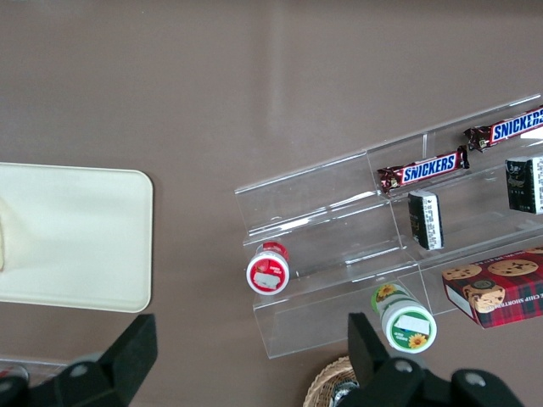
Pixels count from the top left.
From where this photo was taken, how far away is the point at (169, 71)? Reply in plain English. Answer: In this image, the depth of the point at (169, 71) is roughly 57.5 centimeters.
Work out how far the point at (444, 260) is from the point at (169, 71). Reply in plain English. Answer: The distance of the point at (444, 260) from the point at (169, 71) is about 52.4 centimeters.
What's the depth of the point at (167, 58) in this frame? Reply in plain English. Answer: The estimated depth of the point at (167, 58) from the camera is 57.3 centimeters.
